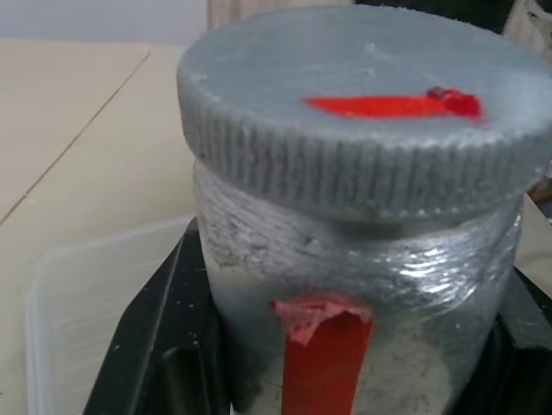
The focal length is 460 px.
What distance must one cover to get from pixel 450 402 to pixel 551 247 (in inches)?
10.73

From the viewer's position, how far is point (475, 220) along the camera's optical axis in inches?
2.07

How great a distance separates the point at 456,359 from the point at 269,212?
0.107ft

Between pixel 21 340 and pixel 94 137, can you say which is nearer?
pixel 21 340

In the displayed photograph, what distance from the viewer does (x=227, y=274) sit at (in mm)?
61

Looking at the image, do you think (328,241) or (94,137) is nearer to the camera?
(328,241)

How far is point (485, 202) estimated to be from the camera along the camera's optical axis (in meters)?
0.05

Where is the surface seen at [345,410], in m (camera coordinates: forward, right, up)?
(0.063, 0.010, -0.028)

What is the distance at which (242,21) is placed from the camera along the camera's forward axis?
6.7 cm

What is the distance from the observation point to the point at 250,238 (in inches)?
2.20

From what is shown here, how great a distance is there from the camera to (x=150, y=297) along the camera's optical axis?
0.223ft

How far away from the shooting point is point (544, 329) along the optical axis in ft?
0.21

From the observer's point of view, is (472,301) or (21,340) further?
(21,340)

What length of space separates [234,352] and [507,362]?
38 millimetres

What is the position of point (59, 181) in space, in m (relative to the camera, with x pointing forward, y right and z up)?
(0.336, -0.159, 0.019)

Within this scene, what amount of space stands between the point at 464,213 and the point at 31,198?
1.076 feet

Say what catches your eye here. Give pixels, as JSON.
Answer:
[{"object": "clear box", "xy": [97, 316]}]

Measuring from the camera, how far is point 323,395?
6.2 cm
